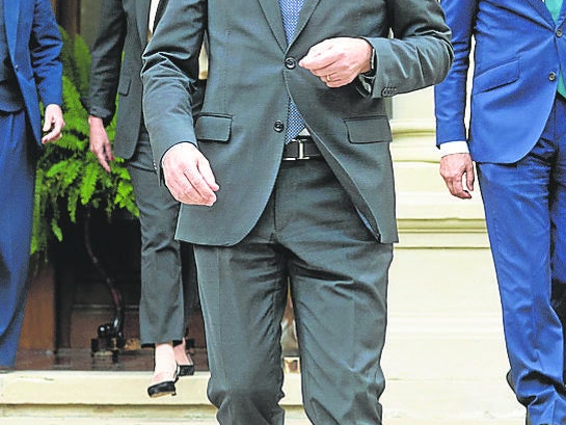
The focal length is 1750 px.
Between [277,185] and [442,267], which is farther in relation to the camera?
[442,267]

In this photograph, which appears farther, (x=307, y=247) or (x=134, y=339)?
(x=134, y=339)

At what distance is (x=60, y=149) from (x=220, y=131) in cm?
554

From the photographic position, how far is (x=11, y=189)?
727cm

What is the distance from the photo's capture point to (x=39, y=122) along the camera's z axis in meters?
7.36

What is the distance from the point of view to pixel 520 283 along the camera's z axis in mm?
5500

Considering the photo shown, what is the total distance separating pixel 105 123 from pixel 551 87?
2.30 meters

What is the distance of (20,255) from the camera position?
23.9ft

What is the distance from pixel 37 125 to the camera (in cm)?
730

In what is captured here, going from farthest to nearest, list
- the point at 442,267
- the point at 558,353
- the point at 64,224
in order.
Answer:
1. the point at 64,224
2. the point at 442,267
3. the point at 558,353

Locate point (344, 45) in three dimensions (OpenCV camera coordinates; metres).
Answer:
(0.12, -0.33, 3.47)

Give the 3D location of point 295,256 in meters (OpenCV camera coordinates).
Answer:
(0.03, 0.09, 3.67)

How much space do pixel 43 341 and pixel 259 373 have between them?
20.2 ft

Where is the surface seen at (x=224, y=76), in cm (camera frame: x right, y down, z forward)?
(-12, -29, 372)

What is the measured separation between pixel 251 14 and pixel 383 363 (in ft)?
10.9

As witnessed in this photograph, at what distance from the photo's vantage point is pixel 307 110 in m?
3.64

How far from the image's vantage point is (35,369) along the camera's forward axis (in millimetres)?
7885

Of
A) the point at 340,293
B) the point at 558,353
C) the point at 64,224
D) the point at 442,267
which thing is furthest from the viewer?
the point at 64,224

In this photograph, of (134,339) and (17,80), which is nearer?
(17,80)

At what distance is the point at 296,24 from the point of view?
369cm

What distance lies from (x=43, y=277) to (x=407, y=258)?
3182mm

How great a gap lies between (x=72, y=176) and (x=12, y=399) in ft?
6.68

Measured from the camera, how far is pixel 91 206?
9209mm
